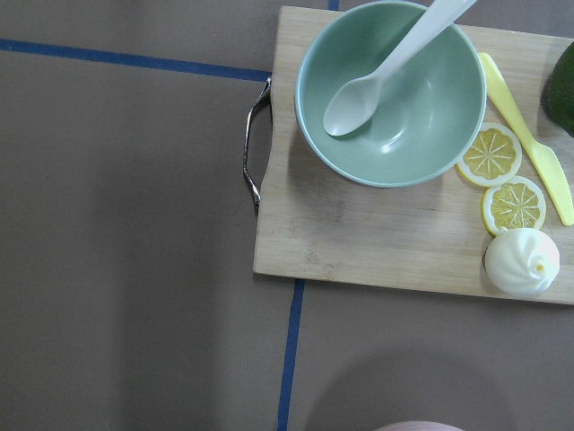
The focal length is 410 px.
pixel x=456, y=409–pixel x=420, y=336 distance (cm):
7.5
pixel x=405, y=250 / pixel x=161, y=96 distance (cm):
26.0
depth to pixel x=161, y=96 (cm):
37.6
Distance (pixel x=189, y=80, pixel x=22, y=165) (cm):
16.9
